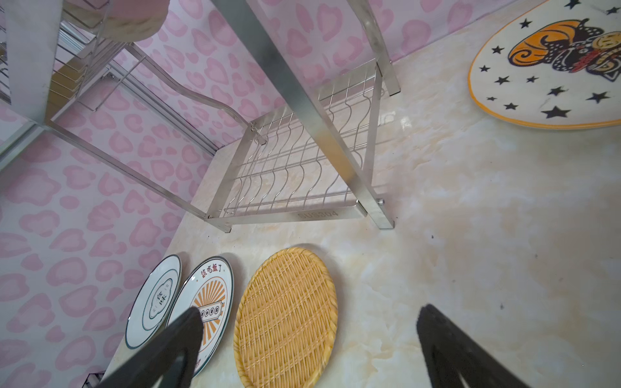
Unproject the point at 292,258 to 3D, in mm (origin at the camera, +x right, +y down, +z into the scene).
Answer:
(-24, 93, 342)

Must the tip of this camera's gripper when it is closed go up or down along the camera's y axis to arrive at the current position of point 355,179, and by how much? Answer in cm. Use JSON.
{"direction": "up", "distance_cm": 6.6}

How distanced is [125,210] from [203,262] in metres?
0.41

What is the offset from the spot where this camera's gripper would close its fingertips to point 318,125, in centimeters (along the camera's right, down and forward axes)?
(0.8, -10.4, 8.3)

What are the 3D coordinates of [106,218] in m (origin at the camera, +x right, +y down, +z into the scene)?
(-0.599, 0.065, 0.645)

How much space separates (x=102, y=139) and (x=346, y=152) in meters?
0.81

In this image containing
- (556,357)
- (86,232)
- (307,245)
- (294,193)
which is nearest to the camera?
(556,357)

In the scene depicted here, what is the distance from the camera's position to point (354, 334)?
0.26m

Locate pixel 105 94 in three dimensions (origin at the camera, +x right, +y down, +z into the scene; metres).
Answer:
(-0.626, -0.292, 0.671)

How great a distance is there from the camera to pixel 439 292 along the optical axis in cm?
22.8

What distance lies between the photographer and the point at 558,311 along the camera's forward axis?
176 millimetres

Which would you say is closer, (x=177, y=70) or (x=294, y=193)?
(x=294, y=193)

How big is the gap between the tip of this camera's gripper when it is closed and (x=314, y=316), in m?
0.21

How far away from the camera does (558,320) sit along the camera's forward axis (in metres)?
0.17

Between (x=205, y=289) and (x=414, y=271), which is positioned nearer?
(x=414, y=271)

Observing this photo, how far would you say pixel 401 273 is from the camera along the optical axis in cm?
25.7

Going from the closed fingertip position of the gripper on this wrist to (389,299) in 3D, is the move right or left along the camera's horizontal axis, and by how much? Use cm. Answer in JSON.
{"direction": "right", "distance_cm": 9.4}

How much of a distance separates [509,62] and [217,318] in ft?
1.93

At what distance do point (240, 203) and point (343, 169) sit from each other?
0.40m

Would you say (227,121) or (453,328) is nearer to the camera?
(453,328)

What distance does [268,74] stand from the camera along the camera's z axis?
0.15 meters

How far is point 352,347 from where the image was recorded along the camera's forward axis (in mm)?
249

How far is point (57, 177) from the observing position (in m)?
0.58

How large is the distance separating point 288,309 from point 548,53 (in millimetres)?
463

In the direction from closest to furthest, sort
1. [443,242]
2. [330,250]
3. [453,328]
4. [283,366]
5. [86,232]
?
[453,328] → [443,242] → [283,366] → [330,250] → [86,232]

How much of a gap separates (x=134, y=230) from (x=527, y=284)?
2.965 feet

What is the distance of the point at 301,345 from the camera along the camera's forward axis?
273 millimetres
